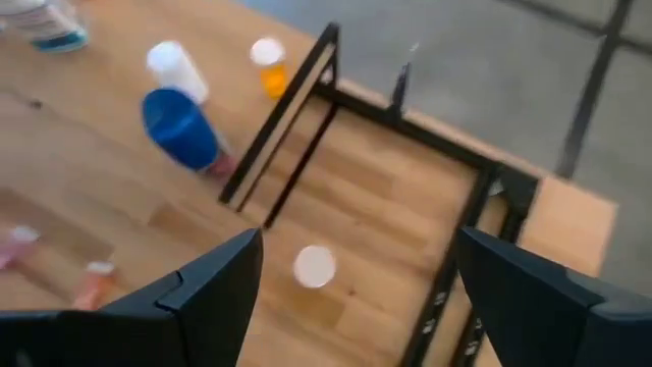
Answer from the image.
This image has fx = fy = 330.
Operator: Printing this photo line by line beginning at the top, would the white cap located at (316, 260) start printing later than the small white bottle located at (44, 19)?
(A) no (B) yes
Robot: (B) yes
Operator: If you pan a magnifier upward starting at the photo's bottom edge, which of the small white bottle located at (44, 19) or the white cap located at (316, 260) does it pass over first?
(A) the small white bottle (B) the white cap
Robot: (B) the white cap
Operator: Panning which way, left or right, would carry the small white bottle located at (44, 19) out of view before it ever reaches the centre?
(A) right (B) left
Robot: (A) right
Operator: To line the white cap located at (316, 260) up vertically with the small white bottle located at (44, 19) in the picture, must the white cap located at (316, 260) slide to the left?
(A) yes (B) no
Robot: (A) yes
